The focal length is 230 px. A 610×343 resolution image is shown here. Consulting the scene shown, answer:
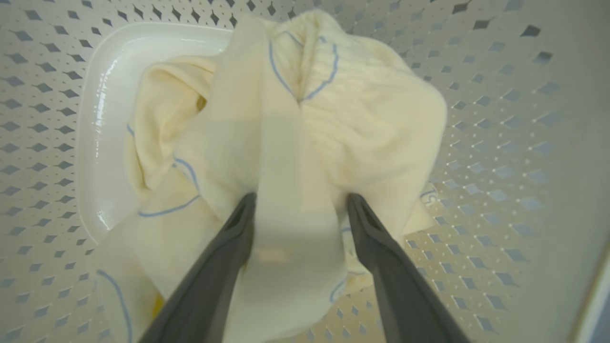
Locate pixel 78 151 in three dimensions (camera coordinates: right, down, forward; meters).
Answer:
(-0.163, -0.010, 0.166)

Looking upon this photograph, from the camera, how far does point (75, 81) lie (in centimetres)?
15.6

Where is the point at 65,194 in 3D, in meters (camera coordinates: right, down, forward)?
(-0.173, 0.021, 0.165)

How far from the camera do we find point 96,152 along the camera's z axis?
0.554 ft

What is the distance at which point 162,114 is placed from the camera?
141 mm

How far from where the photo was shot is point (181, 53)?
16.5 centimetres

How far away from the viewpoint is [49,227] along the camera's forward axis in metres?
0.157

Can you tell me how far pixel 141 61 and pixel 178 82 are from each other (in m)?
0.047

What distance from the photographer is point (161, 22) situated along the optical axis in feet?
0.511

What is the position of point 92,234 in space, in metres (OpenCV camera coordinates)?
(-0.158, 0.053, 0.172)

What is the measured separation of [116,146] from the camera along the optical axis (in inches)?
6.65

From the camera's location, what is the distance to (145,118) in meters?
0.138

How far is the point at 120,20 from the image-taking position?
14.7cm
